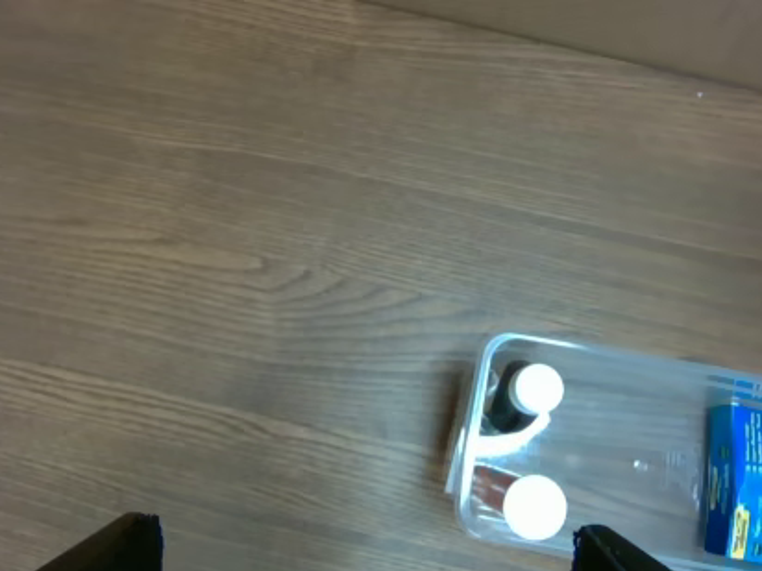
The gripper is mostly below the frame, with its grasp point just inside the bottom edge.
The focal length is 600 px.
Projected onto the approach axis, the distance from the fingertips to the container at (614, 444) comes to 32.1 cm.
Lining my fingers up with the container takes a sideways move of 19.9 cm to the right.
